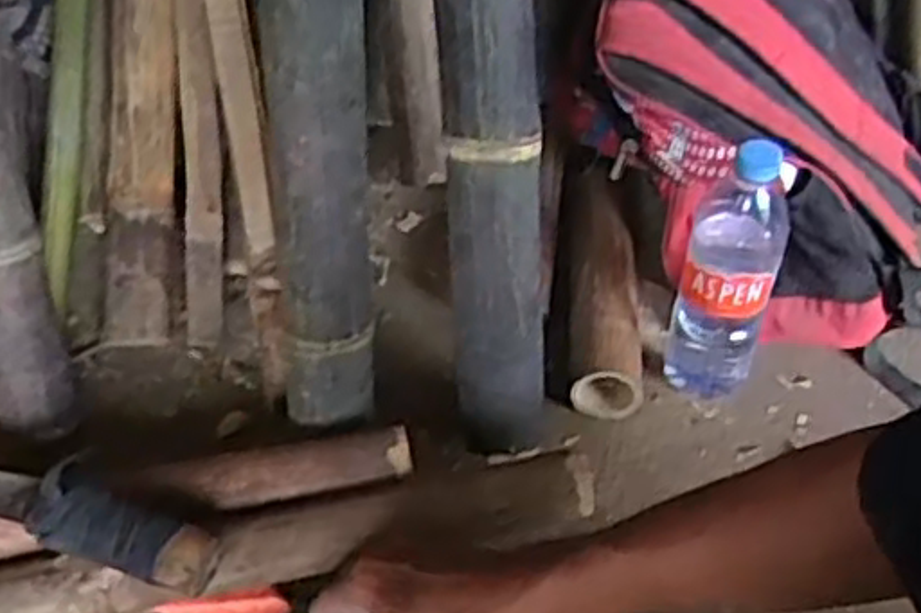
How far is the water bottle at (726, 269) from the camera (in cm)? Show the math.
Opposite edges: (764, 139), (697, 398)
True span ≈ 20.5 cm
Span in the image = √((764 − 697)² + (398 − 139)²) = 268 px
Focal length ≈ 1080 px
Depth = focal length × true span ÷ span in the image = 1080 × 20.5 ÷ 268 = 82.6 cm
